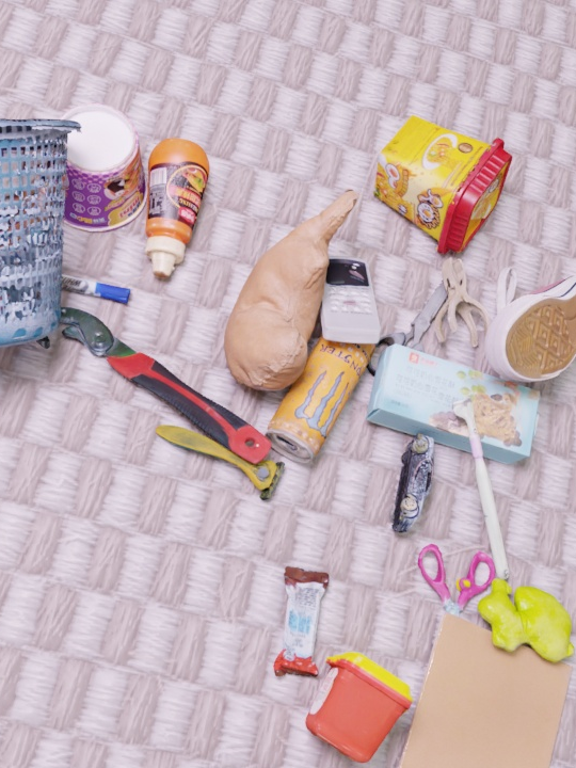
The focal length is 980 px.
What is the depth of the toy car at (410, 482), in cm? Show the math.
Opposite edges: (421, 433), (405, 533)
True size ~ 10.2 cm
Size in pixels = sqrt((421 - 405)**2 + (533 - 433)**2) = 101 px
Depth = focal length * true size / size in pixels = 980 * 10.2 / 101 = 99.0 cm
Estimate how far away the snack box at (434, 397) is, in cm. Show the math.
Opposite edges: (374, 379), (536, 428)
True size ~ 17.6 cm
Size in pixels = sqrt((536 - 374)**2 + (428 - 379)**2) = 169 px
Depth = focal length * true size / size in pixels = 980 * 17.6 / 169 = 102.1 cm
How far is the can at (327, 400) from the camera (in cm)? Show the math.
Opposite edges: (346, 343), (282, 454)
True size ~ 13.1 cm
Size in pixels = sqrt((346 - 282)**2 + (454 - 343)**2) = 128 px
Depth = focal length * true size / size in pixels = 980 * 13.1 / 128 = 100.3 cm
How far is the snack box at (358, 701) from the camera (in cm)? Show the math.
Opposite edges: (327, 658), (406, 711)
True size ~ 8.6 cm
Size in pixels = sqrt((406 - 327)**2 + (711 - 658)**2) = 95 px
Depth = focal length * true size / size in pixels = 980 * 8.6 / 95 = 88.7 cm
